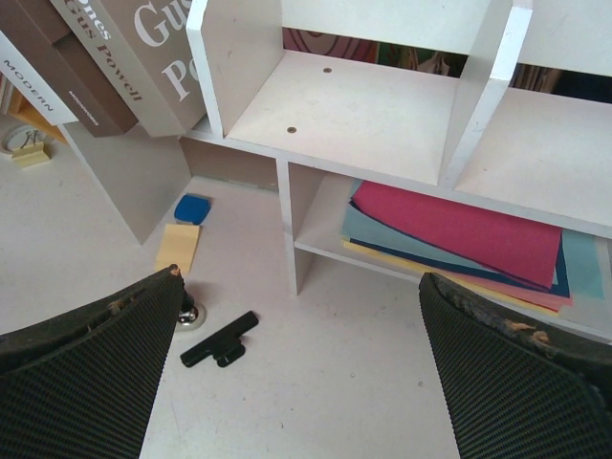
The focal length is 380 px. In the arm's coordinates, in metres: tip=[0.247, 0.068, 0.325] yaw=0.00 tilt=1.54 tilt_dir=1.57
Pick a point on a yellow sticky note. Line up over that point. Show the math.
Yellow sticky note: pixel (179, 241)
Where the gripper would land: (311, 435)
Gap right in the picture: about -0.192 m
Gap up in the picture: about 0.249 m
Picture right, in the arm's axes = (cos(yaw), sin(yaw)) = (cos(0.00), sin(0.00)) = (1.000, 0.000)
Picture up, in the arm's axes = (-sin(yaw), cos(yaw)) = (0.000, 1.000)
Move = gap right * picture right + gap up * picture up = -0.192 * (1.000, 0.000) + 0.249 * (0.000, 1.000) = (-0.192, 0.249) m
Target = tip + move = (0.247, 0.068) + (-0.192, 0.249) = (0.055, 0.317) m
Length of the move = sqrt((-0.192)^2 + 0.249^2) = 0.314 m
Lined up before moving (within 0.02 m)? 0.314 >= 0.02, so no
